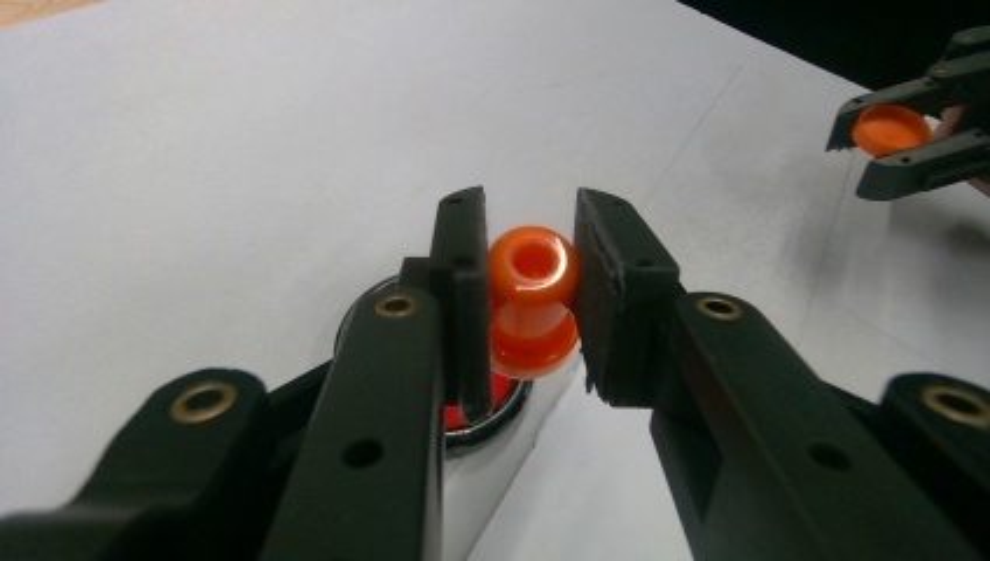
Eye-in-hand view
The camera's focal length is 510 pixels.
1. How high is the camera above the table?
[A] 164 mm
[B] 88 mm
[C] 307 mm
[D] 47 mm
A
